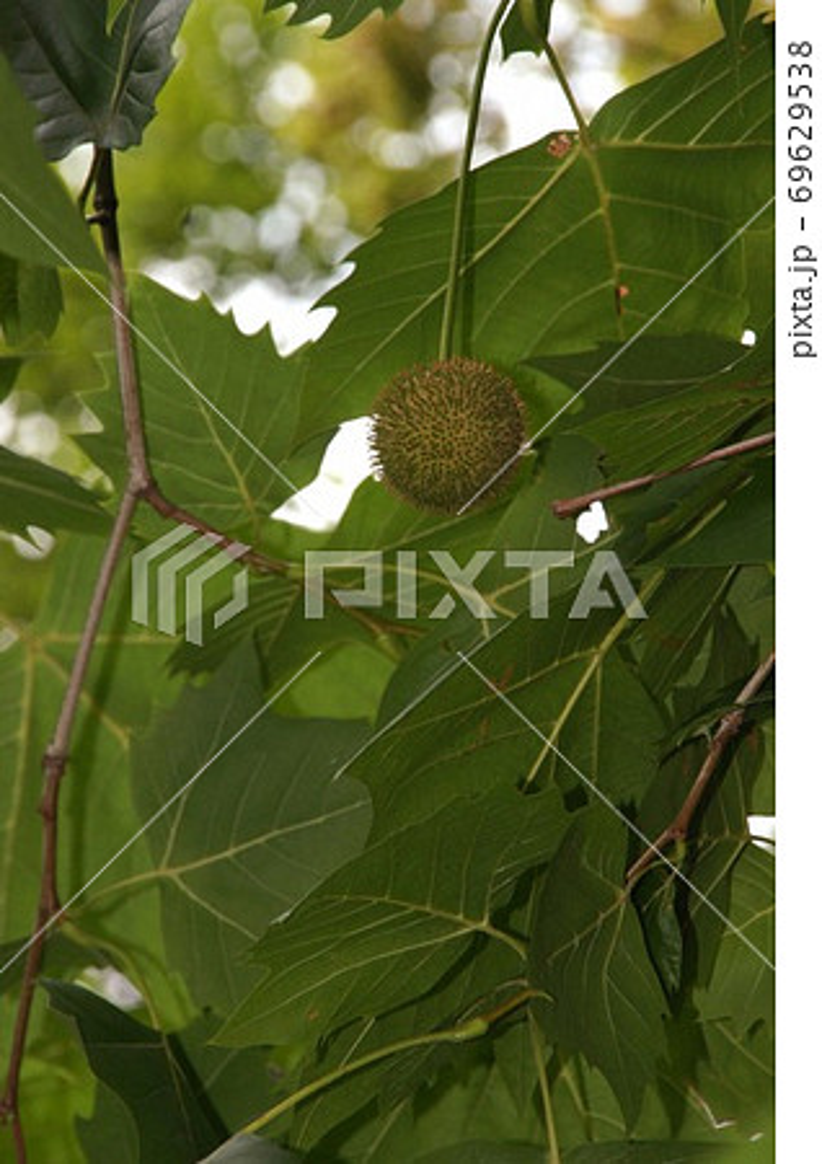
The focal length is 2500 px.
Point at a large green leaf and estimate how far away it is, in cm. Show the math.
Location: (569, 236)
Edges: (306, 391), (766, 138)
Size in the image = √((766 − 306)² + (391 − 138)²) = 525 px
Physical size ≈ 10.6 cm
Distance = focal length × physical size / size in the image = 2500 × 10.6 / 525 = 50.5 cm
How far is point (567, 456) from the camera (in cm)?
47.4
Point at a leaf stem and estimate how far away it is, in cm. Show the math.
Location: (389, 1051)
Edges: (236, 1134), (538, 991)
Size in the image = √((538 − 236)² + (1134 − 991)²) = 334 px
Physical size ≈ 5.8 cm
Distance = focal length × physical size / size in the image = 2500 × 5.8 / 334 = 43.4 cm
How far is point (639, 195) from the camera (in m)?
0.505
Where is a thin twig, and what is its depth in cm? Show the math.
Location: (122, 322)
Edges: (99, 151), (140, 490)
Size in the image = √((140 − 99)² + (490 − 151)²) = 341 px
Physical size ≈ 6.4 cm
Distance = focal length × physical size / size in the image = 2500 × 6.4 / 341 = 46.9 cm
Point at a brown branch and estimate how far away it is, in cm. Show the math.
Location: (704, 772)
Edges: (632, 883), (774, 655)
Size in the image = √((774 − 632)² + (883 − 655)²) = 269 px
Physical size ≈ 4.7 cm
Distance = focal length × physical size / size in the image = 2500 × 4.7 / 269 = 43.7 cm
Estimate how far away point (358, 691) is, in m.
0.548
